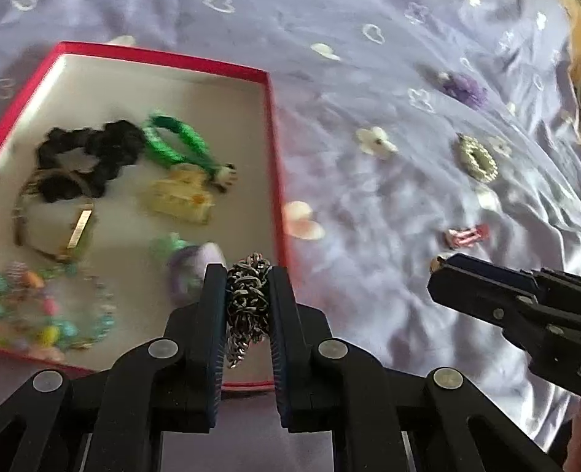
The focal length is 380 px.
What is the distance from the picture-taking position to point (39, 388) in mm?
63

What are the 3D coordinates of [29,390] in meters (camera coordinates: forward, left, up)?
(0.062, 0.053, -0.035)

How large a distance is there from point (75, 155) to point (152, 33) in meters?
0.196

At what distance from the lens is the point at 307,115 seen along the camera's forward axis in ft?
1.196

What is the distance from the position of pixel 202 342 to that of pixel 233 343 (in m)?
0.040

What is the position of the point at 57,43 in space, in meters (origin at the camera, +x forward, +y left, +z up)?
(0.272, 0.216, 0.175)

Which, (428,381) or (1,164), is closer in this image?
(428,381)

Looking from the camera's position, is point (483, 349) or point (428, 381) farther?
point (483, 349)

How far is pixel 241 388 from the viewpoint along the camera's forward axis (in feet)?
0.588

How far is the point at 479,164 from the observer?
0.430 meters

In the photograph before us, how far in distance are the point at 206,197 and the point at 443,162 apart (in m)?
0.282

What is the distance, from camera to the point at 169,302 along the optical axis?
217 millimetres

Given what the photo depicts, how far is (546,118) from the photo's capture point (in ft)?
2.351

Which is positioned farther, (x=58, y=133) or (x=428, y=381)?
(x=58, y=133)

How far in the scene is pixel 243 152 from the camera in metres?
0.306

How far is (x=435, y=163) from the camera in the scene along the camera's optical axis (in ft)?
1.284

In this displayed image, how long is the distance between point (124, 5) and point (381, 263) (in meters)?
0.386
